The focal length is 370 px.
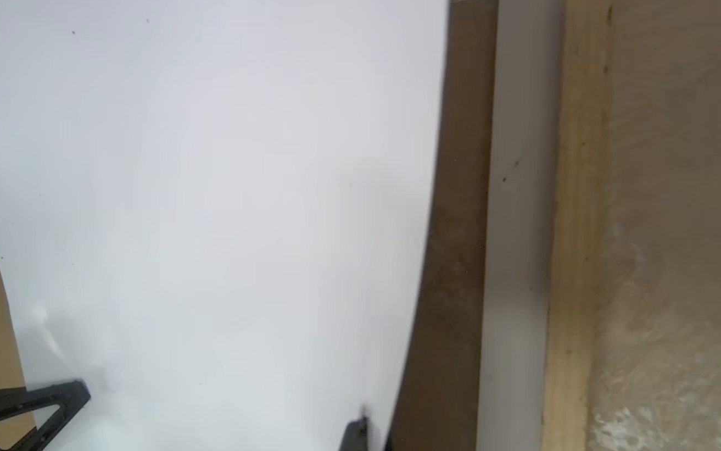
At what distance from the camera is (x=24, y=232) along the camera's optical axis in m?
0.204

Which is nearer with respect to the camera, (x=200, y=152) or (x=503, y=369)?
(x=200, y=152)

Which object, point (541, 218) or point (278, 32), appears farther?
point (541, 218)

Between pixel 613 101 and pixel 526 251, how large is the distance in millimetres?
62

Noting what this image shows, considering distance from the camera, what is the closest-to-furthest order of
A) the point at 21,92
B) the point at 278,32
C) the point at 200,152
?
the point at 278,32, the point at 200,152, the point at 21,92

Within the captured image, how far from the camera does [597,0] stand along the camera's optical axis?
0.144 meters

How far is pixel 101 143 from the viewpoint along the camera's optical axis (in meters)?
0.148

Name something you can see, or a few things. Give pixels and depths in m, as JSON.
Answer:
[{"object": "sheet", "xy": [185, 139], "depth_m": 0.124}, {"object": "strip", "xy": [579, 196], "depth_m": 0.146}]

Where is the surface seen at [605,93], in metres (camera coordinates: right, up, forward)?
(0.094, 0.047, 0.142)

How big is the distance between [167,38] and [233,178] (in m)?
0.046

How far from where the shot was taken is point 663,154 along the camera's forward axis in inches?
5.21

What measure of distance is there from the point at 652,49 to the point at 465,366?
0.138m

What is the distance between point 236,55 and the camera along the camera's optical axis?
10.7 cm

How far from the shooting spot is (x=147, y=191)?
0.460 ft

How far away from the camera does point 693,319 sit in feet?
0.414

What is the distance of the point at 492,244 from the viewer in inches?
6.42

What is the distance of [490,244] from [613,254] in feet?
0.150

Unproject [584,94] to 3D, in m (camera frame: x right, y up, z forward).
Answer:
(0.088, 0.048, 0.146)
